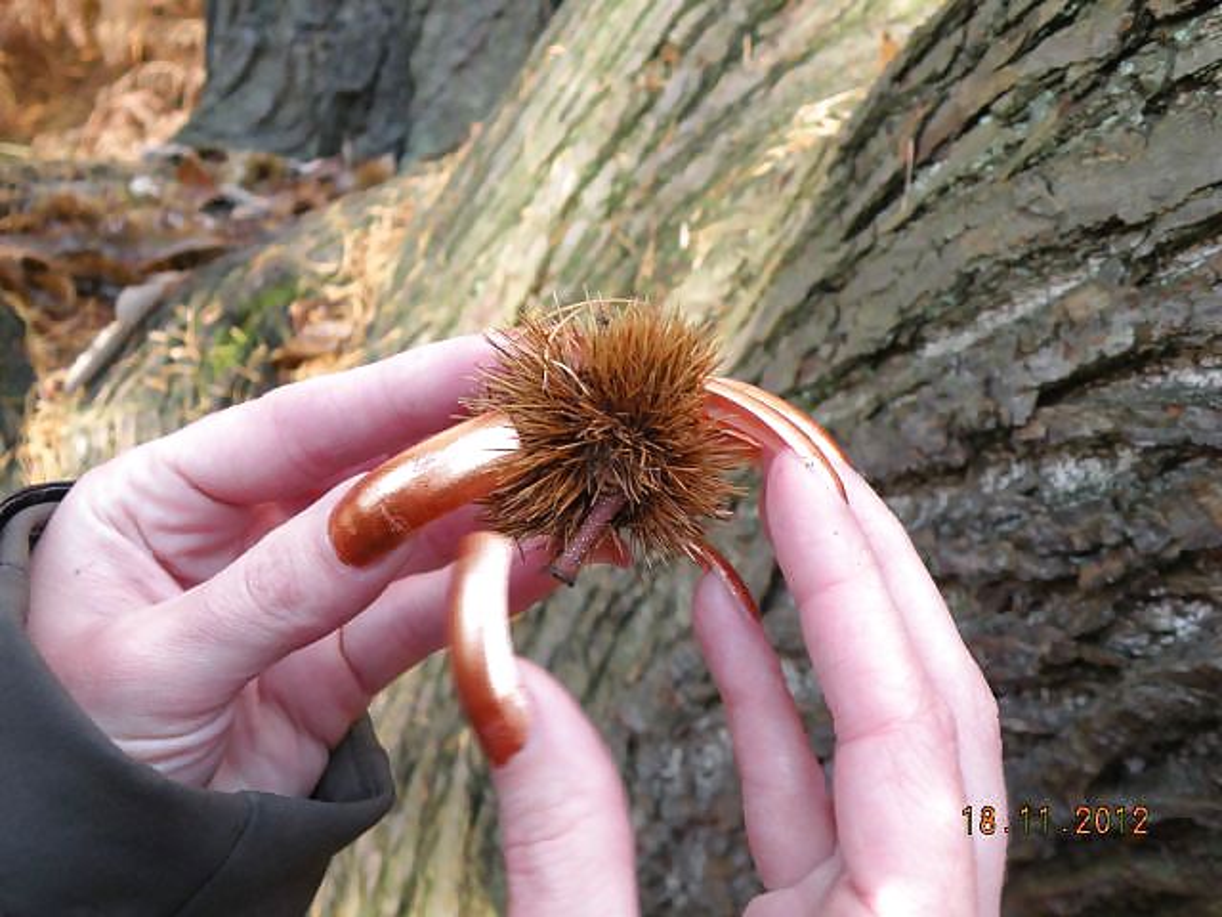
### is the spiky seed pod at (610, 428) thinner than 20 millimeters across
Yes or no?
no

